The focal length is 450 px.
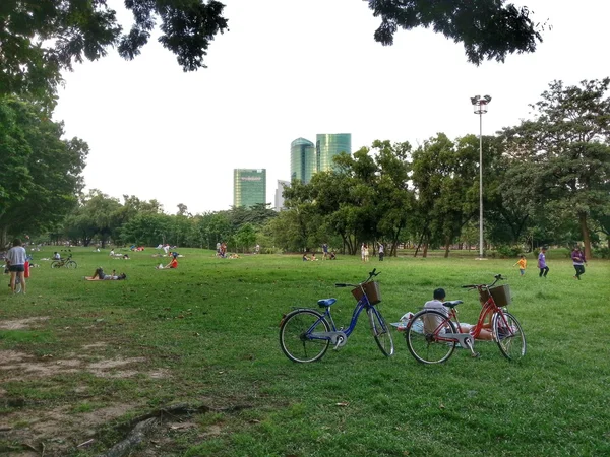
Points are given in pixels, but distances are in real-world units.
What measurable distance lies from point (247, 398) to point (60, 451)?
161 centimetres

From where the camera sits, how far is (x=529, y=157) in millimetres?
36781

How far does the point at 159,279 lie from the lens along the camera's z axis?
54.3 feet

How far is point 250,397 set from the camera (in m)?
4.31

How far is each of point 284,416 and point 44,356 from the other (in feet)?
12.7

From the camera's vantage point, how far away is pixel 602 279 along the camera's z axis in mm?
16531

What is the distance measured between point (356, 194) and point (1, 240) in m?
30.8

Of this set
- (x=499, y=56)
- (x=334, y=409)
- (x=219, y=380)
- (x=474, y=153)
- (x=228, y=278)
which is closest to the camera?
(x=334, y=409)

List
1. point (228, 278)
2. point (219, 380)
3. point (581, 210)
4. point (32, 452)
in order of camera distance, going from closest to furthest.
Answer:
point (32, 452), point (219, 380), point (228, 278), point (581, 210)

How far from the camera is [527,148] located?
1485 inches

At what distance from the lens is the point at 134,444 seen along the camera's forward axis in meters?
3.22

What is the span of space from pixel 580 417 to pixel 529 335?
11.8 ft

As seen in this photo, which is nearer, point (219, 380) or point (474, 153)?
point (219, 380)

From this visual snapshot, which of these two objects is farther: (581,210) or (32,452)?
(581,210)

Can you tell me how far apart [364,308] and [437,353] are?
1.04m

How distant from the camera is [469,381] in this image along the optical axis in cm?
473

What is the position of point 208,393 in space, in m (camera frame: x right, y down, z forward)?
(-0.95, 1.63, 4.42)

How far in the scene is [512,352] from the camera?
18.7 feet

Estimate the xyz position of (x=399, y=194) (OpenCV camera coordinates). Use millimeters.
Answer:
(8484, -3073, 40531)

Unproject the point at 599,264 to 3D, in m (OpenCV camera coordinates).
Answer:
(17.60, 2.16, 26.86)

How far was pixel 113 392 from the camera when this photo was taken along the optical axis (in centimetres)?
450

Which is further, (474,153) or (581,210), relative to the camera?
(474,153)

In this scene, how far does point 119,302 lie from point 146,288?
8.49 feet
